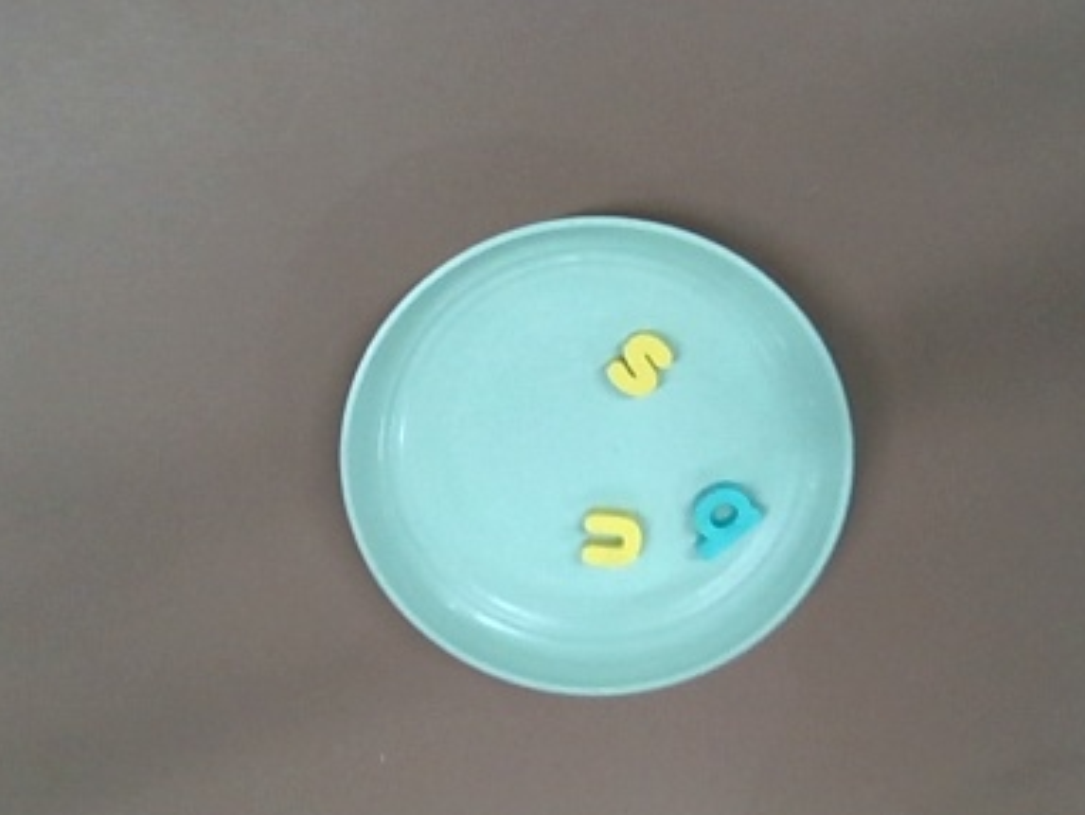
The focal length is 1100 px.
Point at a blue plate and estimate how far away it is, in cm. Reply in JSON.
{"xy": [492, 433], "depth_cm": 44.2}
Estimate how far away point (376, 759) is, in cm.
51.8
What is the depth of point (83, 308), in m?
0.42
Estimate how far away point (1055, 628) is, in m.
0.48
